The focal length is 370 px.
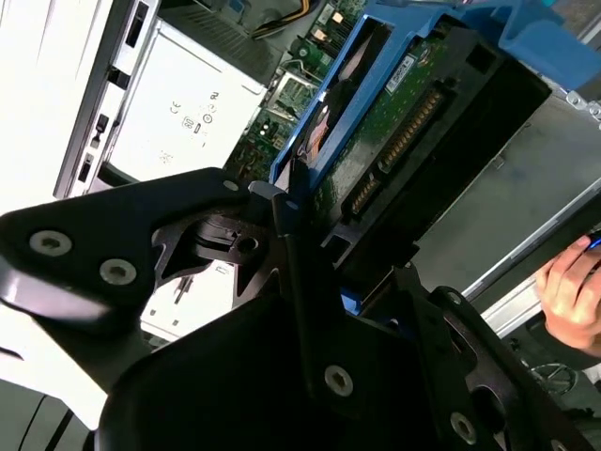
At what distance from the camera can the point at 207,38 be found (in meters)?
0.25

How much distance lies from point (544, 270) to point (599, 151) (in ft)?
0.84

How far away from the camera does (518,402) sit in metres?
0.09

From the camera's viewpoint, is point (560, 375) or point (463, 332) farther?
point (560, 375)

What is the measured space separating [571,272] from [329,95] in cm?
44.7

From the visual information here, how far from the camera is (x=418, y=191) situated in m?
0.11

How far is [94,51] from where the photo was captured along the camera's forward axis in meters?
0.23

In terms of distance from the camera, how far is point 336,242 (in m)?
0.12

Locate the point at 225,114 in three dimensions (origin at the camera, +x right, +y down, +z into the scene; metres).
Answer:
(-0.051, -0.076, 0.258)

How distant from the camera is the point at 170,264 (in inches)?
3.98

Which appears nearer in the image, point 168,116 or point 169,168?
point 168,116

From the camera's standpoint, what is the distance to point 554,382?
1.71 meters

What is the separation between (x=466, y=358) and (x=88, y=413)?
0.10 meters

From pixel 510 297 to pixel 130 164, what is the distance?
543 millimetres

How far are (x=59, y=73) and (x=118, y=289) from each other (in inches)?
17.42

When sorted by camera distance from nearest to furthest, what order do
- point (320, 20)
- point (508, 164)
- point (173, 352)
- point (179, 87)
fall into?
point (173, 352) < point (179, 87) < point (320, 20) < point (508, 164)

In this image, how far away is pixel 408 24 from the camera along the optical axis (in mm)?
122

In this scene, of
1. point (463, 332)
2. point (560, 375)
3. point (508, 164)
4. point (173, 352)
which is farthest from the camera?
point (560, 375)

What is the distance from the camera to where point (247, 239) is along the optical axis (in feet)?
0.37

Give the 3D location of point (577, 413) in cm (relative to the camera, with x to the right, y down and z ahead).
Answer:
(129.9, 88.9, 172.0)

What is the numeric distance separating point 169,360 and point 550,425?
0.291 ft

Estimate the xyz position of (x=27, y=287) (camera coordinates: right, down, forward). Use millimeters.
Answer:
(-46, 11, 62)

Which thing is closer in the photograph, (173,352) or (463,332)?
(173,352)
